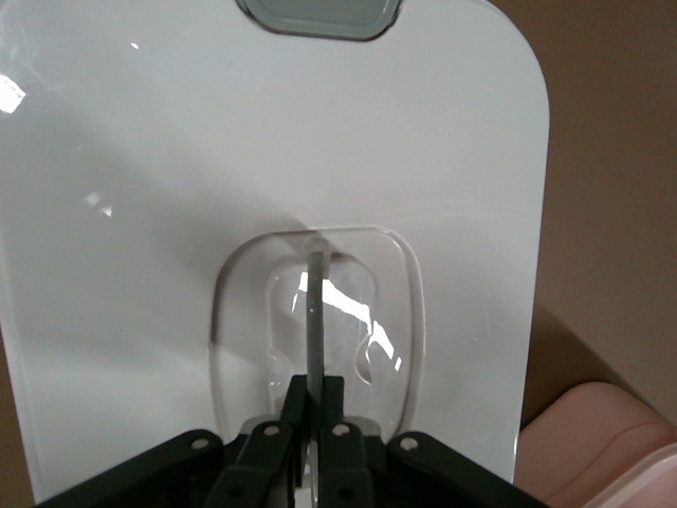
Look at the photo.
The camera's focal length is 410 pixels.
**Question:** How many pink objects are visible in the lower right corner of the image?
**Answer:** There is one pink object in the lower right corner.

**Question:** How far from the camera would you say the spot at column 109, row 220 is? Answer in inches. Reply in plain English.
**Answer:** From the viewpoint of this photo, the spot at column 109, row 220 is 5.7 inches away.

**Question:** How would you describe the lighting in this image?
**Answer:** Dim, with some bright reflections

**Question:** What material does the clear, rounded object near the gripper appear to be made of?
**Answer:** Transparent plastic

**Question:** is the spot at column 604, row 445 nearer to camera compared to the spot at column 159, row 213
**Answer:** no

